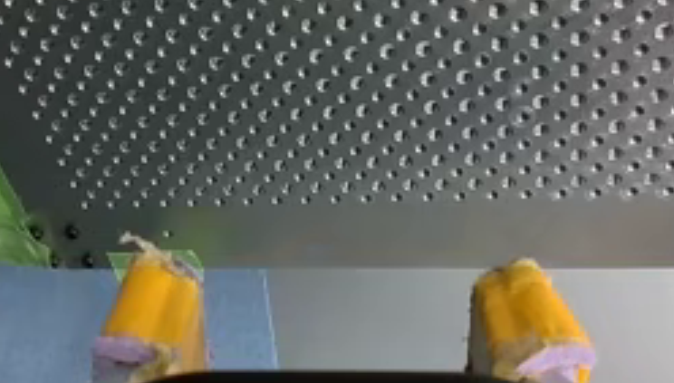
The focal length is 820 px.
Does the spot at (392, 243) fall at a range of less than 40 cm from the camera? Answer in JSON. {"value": false}
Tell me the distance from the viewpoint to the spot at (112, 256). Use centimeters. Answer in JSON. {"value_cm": 60.8}
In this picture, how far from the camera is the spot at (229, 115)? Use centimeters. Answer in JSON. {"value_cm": 49.7}
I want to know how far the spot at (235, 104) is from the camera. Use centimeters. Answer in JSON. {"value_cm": 48.8}
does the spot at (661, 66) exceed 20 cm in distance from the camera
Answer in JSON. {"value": true}
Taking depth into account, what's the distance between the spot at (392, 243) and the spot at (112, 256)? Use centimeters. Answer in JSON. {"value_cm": 21.2}
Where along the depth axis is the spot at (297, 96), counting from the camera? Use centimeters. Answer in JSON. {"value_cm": 47.6}
